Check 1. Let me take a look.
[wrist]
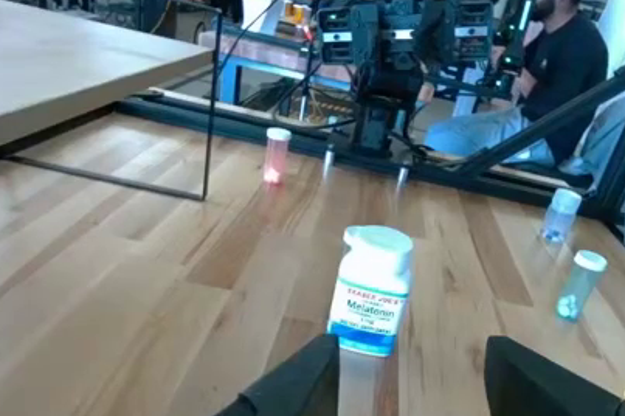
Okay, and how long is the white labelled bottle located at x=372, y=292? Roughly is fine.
9 centimetres
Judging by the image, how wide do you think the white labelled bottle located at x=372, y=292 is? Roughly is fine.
5 centimetres
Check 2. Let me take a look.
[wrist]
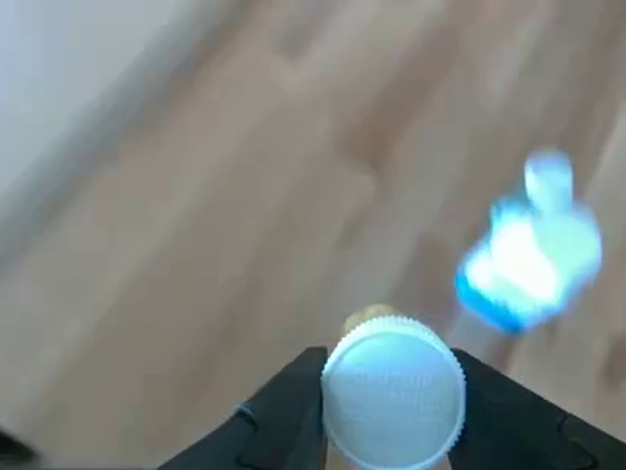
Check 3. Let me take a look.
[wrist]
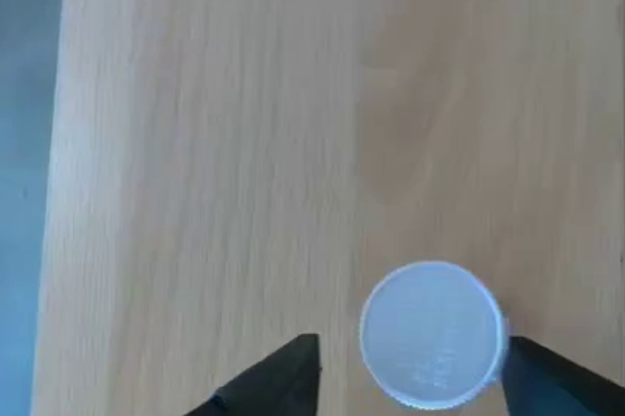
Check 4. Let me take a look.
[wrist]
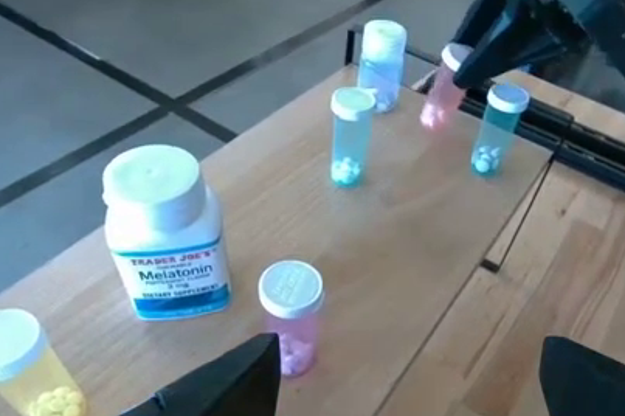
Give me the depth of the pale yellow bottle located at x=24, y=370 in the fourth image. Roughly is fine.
18 centimetres
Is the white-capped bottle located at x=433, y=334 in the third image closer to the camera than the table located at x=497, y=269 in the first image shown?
yep
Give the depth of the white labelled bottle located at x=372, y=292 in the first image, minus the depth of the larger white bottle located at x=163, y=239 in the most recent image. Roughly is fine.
11 centimetres
